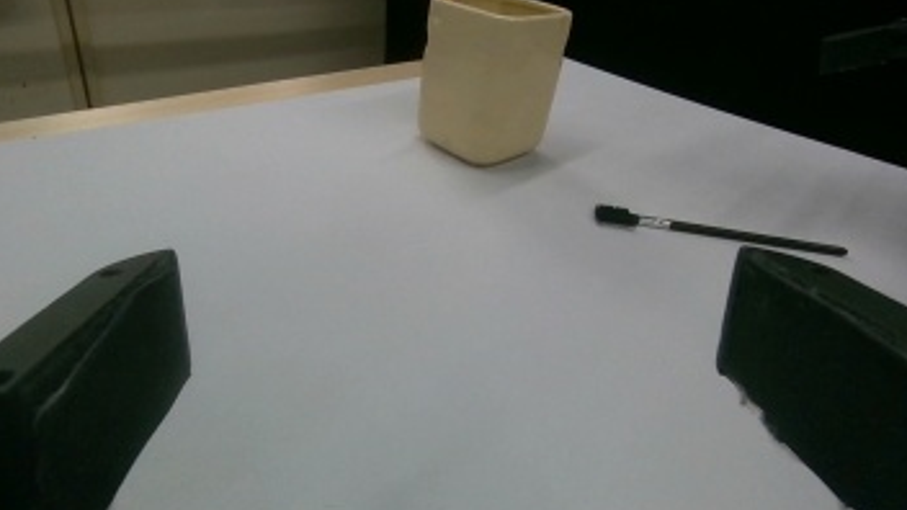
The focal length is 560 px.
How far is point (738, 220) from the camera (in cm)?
39.0
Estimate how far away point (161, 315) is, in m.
0.075
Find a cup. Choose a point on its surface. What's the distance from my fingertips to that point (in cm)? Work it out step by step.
Where the fingertips would meet: pixel (445, 269), depth ~ 11.4 cm
Cup: pixel (498, 32), depth ~ 36.4 cm
Ahead = object depth - fingertip depth = 36.4 - 11.4 = 25.0 cm
Right of the fingertips ~ 5.6 cm
Down from the fingertips ~ -13.8 cm
Distance = sqrt(ahead**2 + right**2 + down**2) = sqrt(25.0**2 + 5.6**2 + (-13.8)**2) = 29.1 cm
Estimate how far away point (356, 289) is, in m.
0.286
